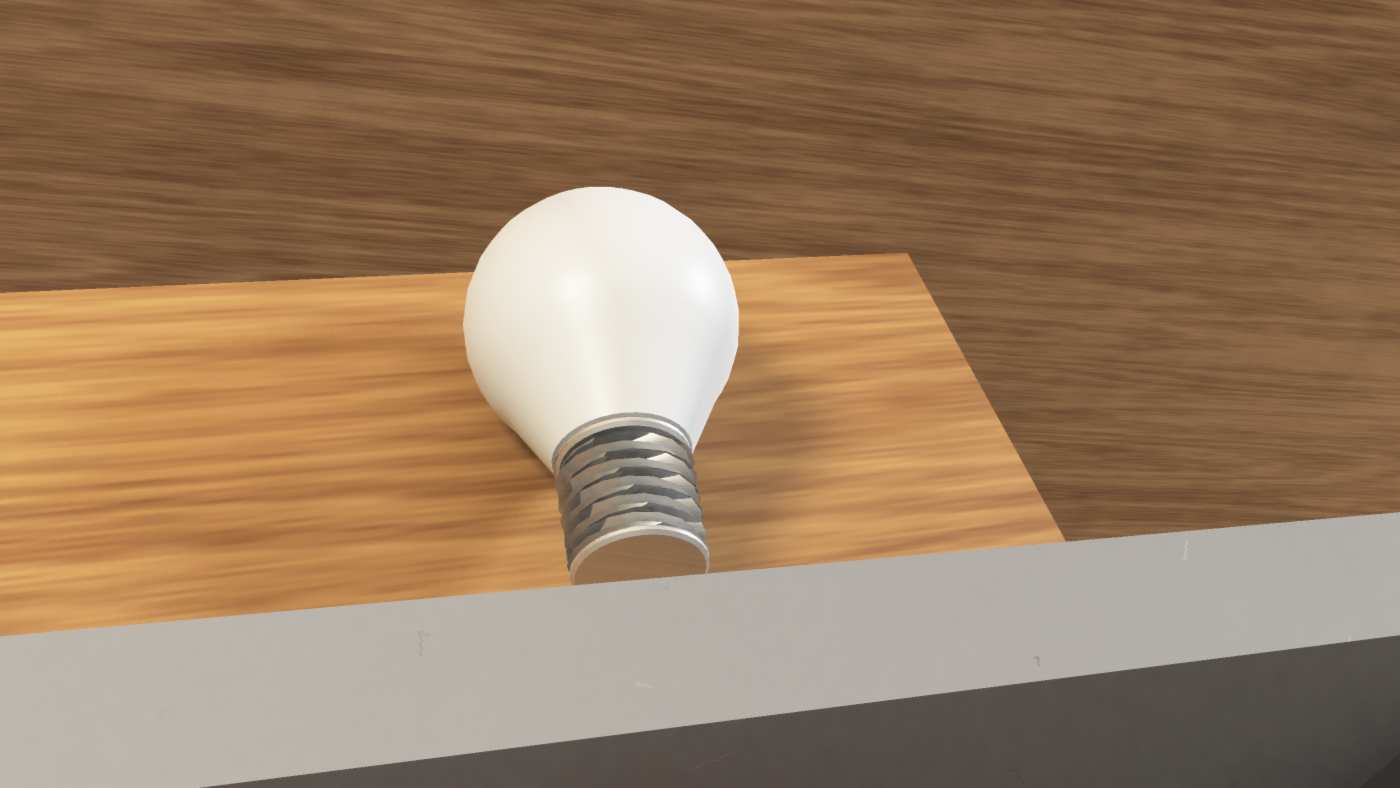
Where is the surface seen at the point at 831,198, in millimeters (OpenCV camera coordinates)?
(41, -61, 767)

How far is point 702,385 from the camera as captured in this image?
0.963ft

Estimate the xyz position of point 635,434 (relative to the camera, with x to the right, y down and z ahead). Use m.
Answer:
(-0.008, 0.005, 0.285)

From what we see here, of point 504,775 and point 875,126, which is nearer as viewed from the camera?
point 504,775

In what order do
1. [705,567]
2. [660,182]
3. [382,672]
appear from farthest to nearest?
[660,182], [705,567], [382,672]

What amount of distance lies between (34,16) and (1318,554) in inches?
17.89

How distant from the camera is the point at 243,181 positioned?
688 mm

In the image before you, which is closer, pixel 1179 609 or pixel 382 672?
pixel 382 672

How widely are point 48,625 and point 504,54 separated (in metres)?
0.426

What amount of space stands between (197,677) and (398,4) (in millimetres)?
487

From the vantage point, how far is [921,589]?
0.216 metres

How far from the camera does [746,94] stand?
71.6 cm

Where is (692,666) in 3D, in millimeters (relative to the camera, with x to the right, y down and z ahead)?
(-1, 22, 200)

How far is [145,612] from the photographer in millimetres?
272

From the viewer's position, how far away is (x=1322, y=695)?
0.807ft

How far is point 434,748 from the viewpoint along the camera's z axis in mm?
184

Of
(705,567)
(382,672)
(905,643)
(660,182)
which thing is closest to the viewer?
(382,672)

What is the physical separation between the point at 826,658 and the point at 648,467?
80mm

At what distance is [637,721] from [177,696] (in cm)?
3.7

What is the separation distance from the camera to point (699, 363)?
0.293m

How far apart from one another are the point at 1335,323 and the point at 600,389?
2.206 ft

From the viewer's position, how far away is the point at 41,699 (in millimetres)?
173

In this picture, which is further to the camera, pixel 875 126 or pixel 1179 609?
pixel 875 126
